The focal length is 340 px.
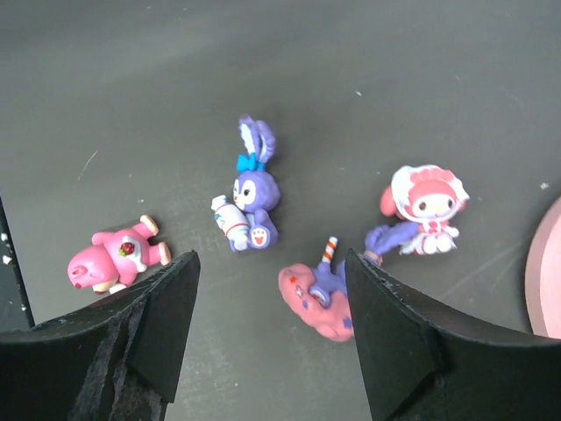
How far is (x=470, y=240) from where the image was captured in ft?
0.850

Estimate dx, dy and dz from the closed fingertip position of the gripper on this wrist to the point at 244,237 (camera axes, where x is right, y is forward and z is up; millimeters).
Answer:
(-19, 74, 5)

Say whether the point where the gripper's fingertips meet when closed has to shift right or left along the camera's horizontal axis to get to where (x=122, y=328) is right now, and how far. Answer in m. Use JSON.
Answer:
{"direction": "left", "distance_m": 0.032}

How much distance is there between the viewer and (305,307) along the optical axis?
0.199 meters

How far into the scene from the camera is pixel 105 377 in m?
0.069

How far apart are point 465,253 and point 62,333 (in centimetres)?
26.5

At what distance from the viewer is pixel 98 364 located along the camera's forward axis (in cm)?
6.6

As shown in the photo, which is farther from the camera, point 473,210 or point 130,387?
point 473,210

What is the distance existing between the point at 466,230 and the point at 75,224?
0.296 metres

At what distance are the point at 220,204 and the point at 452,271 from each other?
0.591 ft

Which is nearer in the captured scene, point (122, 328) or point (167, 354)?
point (122, 328)

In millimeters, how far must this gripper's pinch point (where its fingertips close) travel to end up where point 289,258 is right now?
110

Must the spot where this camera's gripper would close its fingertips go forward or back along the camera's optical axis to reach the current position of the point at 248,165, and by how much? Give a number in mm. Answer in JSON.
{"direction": "forward", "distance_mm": 87}

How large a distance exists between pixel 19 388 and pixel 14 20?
0.323 metres

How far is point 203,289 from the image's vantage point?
0.256 m

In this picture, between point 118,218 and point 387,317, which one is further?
point 118,218

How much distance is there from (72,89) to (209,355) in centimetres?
22.8

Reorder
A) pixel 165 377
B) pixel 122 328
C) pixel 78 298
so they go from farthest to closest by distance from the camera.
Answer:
pixel 78 298 → pixel 165 377 → pixel 122 328

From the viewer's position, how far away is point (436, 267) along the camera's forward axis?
0.258 meters

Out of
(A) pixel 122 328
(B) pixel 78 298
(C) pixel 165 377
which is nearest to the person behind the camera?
(A) pixel 122 328

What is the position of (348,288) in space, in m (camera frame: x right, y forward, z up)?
(0.028, 0.143, -0.031)

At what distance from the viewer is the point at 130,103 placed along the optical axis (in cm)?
26.2

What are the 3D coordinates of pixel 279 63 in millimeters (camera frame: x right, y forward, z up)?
(-1, 264, 116)

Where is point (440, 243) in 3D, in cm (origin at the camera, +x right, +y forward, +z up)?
(10.5, 22.5, -2.0)

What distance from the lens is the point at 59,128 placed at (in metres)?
0.260

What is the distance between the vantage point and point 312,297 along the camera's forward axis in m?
0.202

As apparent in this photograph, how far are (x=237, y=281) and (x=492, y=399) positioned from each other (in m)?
0.214
